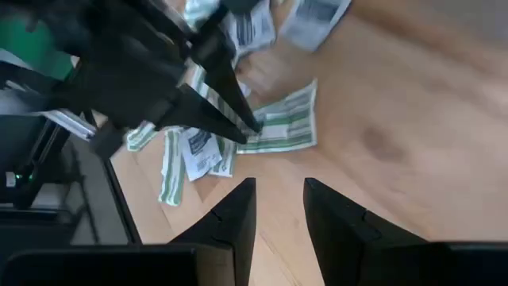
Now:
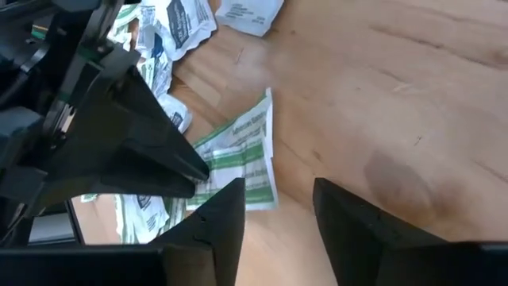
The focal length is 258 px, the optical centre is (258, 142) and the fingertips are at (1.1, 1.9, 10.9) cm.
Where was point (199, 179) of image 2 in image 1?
[250, 133]
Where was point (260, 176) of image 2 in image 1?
[302, 128]
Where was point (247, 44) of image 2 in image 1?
[298, 52]
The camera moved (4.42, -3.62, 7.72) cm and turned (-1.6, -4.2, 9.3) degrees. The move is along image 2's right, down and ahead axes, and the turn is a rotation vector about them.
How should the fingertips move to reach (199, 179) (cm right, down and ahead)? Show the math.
In image 1: (250, 133)
Lens distortion: small
Without the rotation = (250, 133) rotated by (1.6, 4.2, -9.3) degrees = (267, 126)
Parallax in x = 267 - 199 = 68 px
Pixels from centre = 267 - 258 = 9 px
Depth = (focal length * move right - pixels from centre * move ahead) / parallax = (258 * 4.42 - 9 * 7.72) / 68 = (1140.36 - 69.48) / 68 = 1070.88 / 68 = 15.7 cm
Right of the camera = (x - centre x) * depth / focal length = (199 - 258) * 15.7 / 258 = -3.6 cm
Down from the camera = (y - centre y) * depth / focal length = (179 - 142) * 15.7 / 258 = 2.3 cm
From the fingertips = (right, down, depth) - fingertips = (-3.6, 2.3, 15.7) - (1.1, 1.9, 10.9) = (-4.7, 0.4, 4.8) cm
Between the fingers? no
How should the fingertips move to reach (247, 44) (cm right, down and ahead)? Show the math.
In image 1: (298, 52)
Lens distortion: small
Without the rotation = (298, 52) rotated by (1.6, 4.2, -9.3) degrees = (302, 36)
Parallax in x = 302 - 247 = 55 px
Pixels from centre = 302 - 258 = 44 px
Depth = (focal length * move right - pixels from centre * move ahead) / parallax = (258 * 4.42 - 44 * 7.72) / 55 = (1140.36 - 339.68) / 55 = 800.68 / 55 = 14.6 cm
Right of the camera = (x - centre x) * depth / focal length = (247 - 258) * 14.6 / 258 = -0.6 cm
Down from the camera = (y - centre y) * depth / focal length = (44 - 142) * 14.6 / 258 = -5.5 cm
From the fingertips = (right, down, depth) - fingertips = (-0.6, -5.5, 14.6) - (1.1, 1.9, 10.9) = (-1.7, -7.4, 3.7) cm
Between the fingers? no
